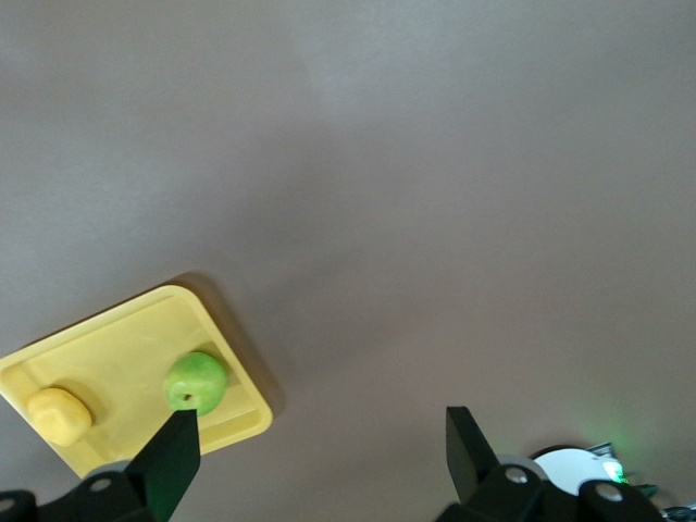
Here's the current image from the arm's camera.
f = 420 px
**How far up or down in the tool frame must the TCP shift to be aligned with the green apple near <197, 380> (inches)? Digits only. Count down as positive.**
5.4

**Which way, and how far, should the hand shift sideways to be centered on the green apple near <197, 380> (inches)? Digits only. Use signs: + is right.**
-7.3

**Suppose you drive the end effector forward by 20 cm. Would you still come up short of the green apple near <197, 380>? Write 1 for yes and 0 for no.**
1

